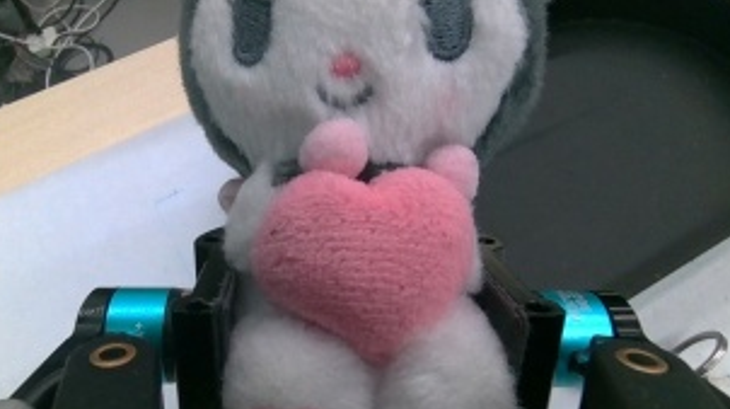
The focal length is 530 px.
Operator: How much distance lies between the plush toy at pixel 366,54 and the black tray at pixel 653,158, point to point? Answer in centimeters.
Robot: 27.2 cm
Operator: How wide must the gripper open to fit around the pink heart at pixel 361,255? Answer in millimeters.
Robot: 22 mm
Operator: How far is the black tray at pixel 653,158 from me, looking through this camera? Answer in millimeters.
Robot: 266 mm
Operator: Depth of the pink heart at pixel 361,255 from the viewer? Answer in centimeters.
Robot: 5.4 cm
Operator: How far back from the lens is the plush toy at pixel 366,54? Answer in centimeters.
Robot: 6.1 cm
